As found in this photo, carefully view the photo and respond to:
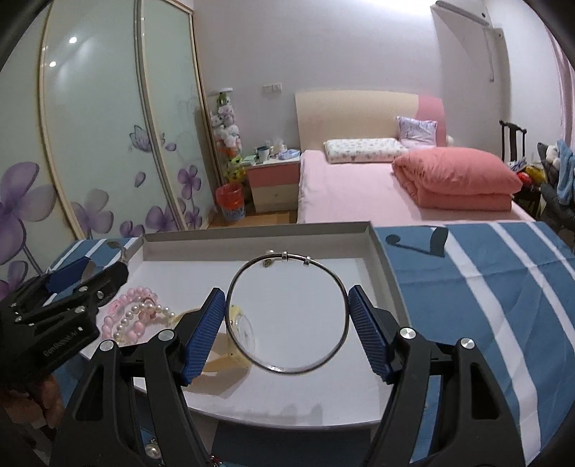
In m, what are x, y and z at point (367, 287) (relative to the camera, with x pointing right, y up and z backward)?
(0.079, -0.053, -0.204)

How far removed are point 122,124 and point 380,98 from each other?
202.9cm

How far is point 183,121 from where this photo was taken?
152.3 centimetres

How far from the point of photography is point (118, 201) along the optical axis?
95.2 centimetres

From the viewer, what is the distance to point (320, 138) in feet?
6.159

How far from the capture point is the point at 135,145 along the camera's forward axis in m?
1.051

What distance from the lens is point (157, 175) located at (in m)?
1.295

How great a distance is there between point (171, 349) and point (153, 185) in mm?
1509

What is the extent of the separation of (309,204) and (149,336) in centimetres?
96.8

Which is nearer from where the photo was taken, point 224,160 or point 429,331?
point 429,331

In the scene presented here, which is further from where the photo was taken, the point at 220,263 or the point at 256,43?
the point at 256,43

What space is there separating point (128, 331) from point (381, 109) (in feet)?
7.145

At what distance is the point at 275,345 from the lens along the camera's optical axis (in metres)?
0.165

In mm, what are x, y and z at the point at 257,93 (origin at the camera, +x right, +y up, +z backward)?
(-274, 1298, -1765)

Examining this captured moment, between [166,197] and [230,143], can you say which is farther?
[230,143]

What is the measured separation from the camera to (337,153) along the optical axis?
1.545 m

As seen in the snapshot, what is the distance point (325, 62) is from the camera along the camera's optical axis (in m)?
1.548
